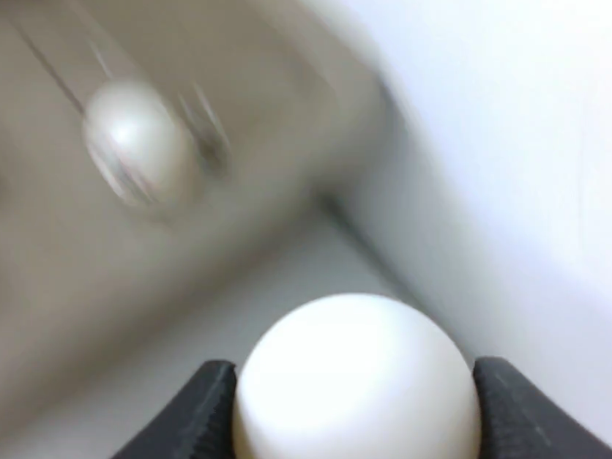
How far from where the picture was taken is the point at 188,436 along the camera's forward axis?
89 mm

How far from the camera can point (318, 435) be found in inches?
3.68

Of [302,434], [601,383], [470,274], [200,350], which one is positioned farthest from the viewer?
[200,350]

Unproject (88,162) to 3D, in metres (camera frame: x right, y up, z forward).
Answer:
(-0.102, 0.032, 0.319)

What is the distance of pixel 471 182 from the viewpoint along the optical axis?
20.7 cm

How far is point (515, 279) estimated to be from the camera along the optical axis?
8.45 inches

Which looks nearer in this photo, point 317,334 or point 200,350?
point 317,334

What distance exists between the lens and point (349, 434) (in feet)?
0.305

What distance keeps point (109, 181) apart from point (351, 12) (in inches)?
5.90

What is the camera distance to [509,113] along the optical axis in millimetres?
177

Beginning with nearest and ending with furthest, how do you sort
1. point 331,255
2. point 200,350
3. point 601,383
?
point 601,383 → point 200,350 → point 331,255

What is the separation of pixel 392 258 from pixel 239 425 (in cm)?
18.7

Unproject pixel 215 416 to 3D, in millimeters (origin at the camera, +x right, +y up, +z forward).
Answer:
(-13, -27, 97)

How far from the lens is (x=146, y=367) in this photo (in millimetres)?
263

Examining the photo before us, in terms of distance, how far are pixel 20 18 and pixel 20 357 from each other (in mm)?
260

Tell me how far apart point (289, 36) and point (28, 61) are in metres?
0.193

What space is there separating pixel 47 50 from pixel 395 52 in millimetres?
228

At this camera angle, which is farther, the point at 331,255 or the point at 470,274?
the point at 331,255

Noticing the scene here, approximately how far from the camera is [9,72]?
352 millimetres

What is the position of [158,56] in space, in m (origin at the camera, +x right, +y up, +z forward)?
(-0.071, 0.083, 0.324)

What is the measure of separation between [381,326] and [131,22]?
10.67 inches

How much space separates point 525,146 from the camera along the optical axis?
17.8cm

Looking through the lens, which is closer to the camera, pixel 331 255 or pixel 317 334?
pixel 317 334
